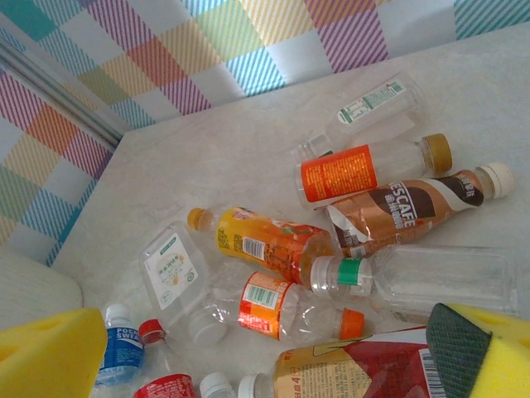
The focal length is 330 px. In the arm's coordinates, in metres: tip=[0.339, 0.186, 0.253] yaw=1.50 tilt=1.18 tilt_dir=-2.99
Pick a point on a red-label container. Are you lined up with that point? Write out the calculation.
Red-label container: at (356, 369)
Where the gripper would land, going straight down: below the image
Gap right in the image ~ -0.019 m
Gap up in the image ~ 0.019 m
Image right, in the arm's axes = (cos(yaw), sin(yaw)) = (cos(1.50), sin(1.50)) = (0.071, 0.997)
Image up, in the arm's axes = (-sin(yaw), cos(yaw)) = (-0.997, 0.071)
Move = gap right * image right + gap up * image up = -0.019 * (0.071, 0.997) + 0.019 * (-0.997, 0.071) = (-0.020, -0.018) m
New position = tip + move = (0.339, 0.186) + (-0.020, -0.018) = (0.319, 0.168) m
Distance to move = sqrt((-0.020)**2 + (-0.018)**2) = 0.027 m
Lined up (within 0.02 m)? 0.027 >= 0.02, so no
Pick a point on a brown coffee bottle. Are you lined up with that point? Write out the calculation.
Brown coffee bottle: at (397, 211)
Where the gripper would land, going straight down: below the image
Gap right in the image ~ 0.039 m
Gap up in the image ~ 0.141 m
Image right, in the arm's axes = (cos(yaw), sin(yaw)) = (cos(1.50), sin(1.50)) = (0.071, 0.997)
Image up, in the arm's axes = (-sin(yaw), cos(yaw)) = (-0.997, 0.071)
Move = gap right * image right + gap up * image up = 0.039 * (0.071, 0.997) + 0.141 * (-0.997, 0.071) = (-0.138, 0.049) m
New position = tip + move = (0.339, 0.186) + (-0.138, 0.049) = (0.201, 0.235) m
Distance to move = sqrt((-0.138)**2 + 0.049**2) = 0.146 m
Lined up (within 0.02 m)? 0.146 >= 0.02, so no
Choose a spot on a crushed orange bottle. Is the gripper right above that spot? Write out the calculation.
Crushed orange bottle: at (265, 240)
Where the gripper would land, going straight down: below the image
Gap right in the image ~ -0.093 m
Gap up in the image ~ 0.148 m
Image right, in the arm's axes = (cos(yaw), sin(yaw)) = (cos(1.50), sin(1.50)) = (0.071, 0.997)
Image up, in the arm's axes = (-sin(yaw), cos(yaw)) = (-0.997, 0.071)
Move = gap right * image right + gap up * image up = -0.093 * (0.071, 0.997) + 0.148 * (-0.997, 0.071) = (-0.154, -0.082) m
New position = tip + move = (0.339, 0.186) + (-0.154, -0.082) = (0.185, 0.104) m
Distance to move = sqrt((-0.154)**2 + (-0.082)**2) = 0.174 m
Lined up (within 0.02 m)? 0.174 >= 0.02, so no
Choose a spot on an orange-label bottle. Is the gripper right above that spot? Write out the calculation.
Orange-label bottle: at (352, 172)
Where the gripper would land, going straight down: below the image
Gap right in the image ~ 0.009 m
Gap up in the image ~ 0.200 m
Image right, in the arm's axes = (cos(yaw), sin(yaw)) = (cos(1.50), sin(1.50)) = (0.071, 0.997)
Image up, in the arm's axes = (-sin(yaw), cos(yaw)) = (-0.997, 0.071)
Move = gap right * image right + gap up * image up = 0.009 * (0.071, 0.997) + 0.200 * (-0.997, 0.071) = (-0.199, 0.023) m
New position = tip + move = (0.339, 0.186) + (-0.199, 0.023) = (0.140, 0.209) m
Distance to move = sqrt((-0.199)**2 + 0.023**2) = 0.200 m
Lined up (within 0.02 m)? 0.200 >= 0.02, so no
